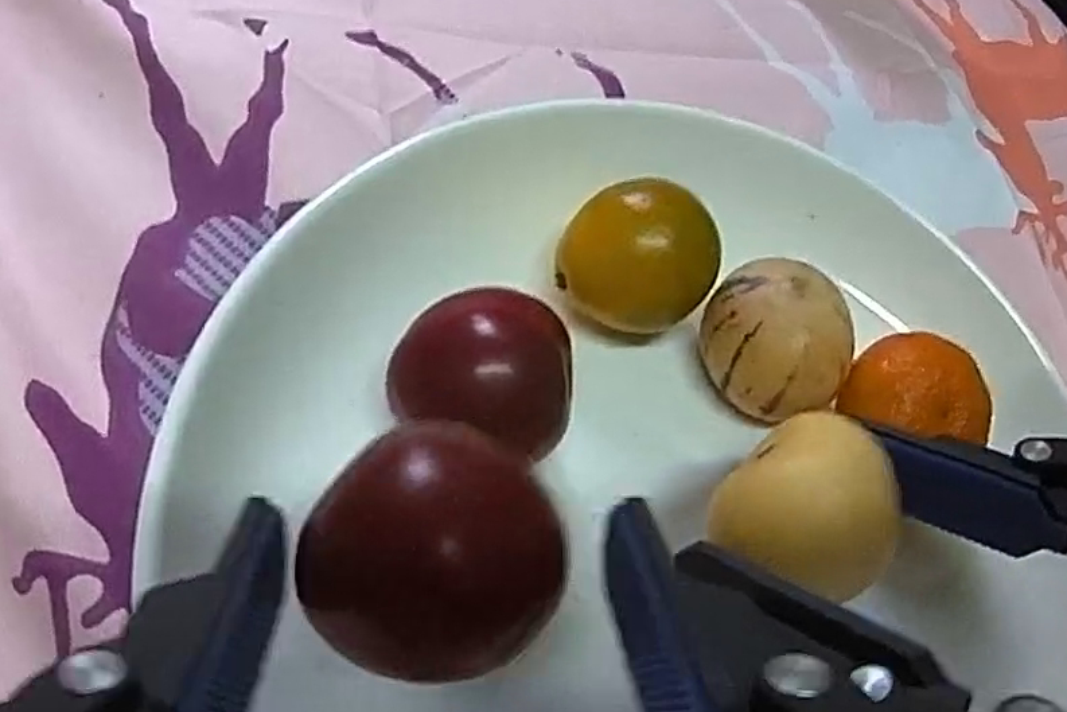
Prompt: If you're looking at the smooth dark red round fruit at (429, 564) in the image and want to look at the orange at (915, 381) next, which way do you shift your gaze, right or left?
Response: right

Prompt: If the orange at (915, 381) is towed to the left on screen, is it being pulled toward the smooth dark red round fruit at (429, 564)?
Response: yes

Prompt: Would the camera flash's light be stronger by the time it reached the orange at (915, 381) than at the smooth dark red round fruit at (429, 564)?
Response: no

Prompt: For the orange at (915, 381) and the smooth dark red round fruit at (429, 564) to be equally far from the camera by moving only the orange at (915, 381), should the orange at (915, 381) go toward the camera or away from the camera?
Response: toward the camera

